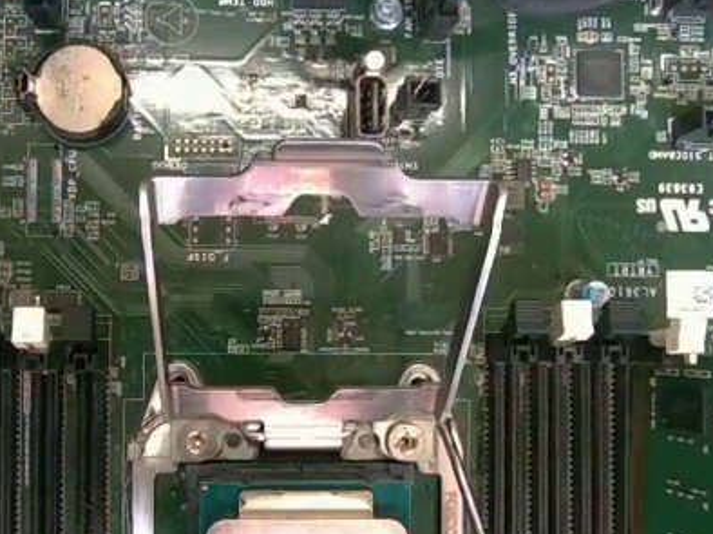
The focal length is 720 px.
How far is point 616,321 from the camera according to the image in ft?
0.52

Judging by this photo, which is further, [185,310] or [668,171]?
[668,171]

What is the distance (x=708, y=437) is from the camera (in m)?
0.15

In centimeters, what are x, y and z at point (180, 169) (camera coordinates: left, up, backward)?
(4.1, 2.3, -16.6)

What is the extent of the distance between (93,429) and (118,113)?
0.07 m

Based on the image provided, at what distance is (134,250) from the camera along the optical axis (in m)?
0.16

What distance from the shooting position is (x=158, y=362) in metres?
0.16

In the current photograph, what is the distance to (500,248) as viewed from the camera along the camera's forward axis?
0.18 m

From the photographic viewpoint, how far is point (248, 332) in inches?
6.43

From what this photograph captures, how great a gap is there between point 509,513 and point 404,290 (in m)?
0.06

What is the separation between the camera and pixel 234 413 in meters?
0.16

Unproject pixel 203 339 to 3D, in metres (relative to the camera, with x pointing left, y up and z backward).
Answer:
(0.035, -0.017, -0.161)

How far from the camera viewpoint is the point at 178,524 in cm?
15.4

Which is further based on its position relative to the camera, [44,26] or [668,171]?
[668,171]

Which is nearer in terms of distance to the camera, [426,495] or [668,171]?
[426,495]

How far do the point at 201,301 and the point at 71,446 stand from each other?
44 millimetres

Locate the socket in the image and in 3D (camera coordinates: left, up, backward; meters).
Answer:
[290, 415], at (0.015, -0.034, -0.162)

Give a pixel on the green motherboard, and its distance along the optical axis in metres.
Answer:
(598, 151), 0.182 metres

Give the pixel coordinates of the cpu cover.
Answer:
(317, 174)

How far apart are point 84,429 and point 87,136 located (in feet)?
0.22
